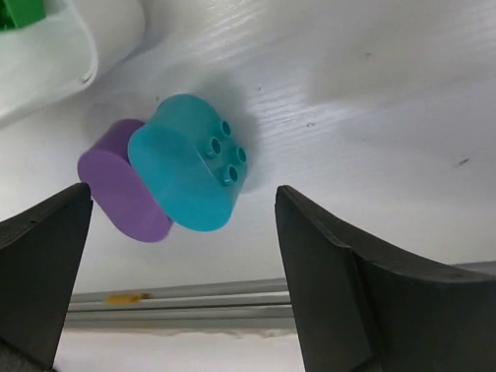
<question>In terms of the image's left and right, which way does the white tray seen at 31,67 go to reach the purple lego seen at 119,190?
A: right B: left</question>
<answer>A</answer>
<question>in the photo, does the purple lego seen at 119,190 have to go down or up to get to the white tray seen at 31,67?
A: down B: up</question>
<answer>B</answer>
